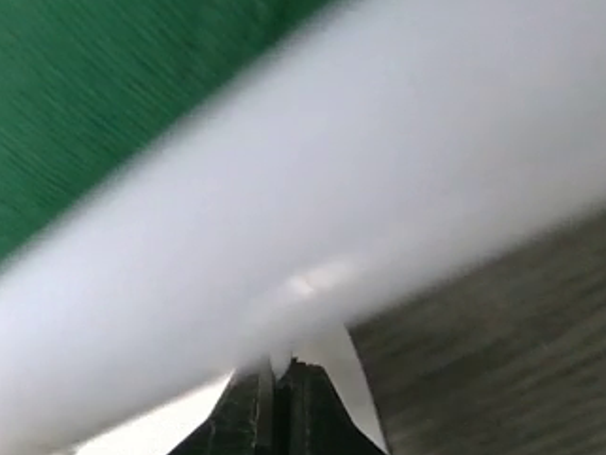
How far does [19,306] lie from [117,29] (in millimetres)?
20

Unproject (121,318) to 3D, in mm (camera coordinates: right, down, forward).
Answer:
(-11, 5, 44)

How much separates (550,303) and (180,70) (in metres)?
0.096

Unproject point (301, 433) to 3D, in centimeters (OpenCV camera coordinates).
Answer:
(0.0, 2.9, 10.1)

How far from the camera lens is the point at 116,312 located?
0.044 metres

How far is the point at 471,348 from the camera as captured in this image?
0.138 metres

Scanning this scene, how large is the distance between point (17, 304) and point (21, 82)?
1.8cm

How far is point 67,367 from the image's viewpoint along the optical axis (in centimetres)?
4.6

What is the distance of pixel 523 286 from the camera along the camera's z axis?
133 mm

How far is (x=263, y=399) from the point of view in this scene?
11.8cm

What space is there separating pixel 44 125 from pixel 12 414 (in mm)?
23

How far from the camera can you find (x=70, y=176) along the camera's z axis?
62 millimetres

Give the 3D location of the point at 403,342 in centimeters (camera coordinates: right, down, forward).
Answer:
(2.0, 2.3, 14.6)

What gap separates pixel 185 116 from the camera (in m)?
0.057

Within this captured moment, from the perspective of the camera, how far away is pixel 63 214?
0.065 metres

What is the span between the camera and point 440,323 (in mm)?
142
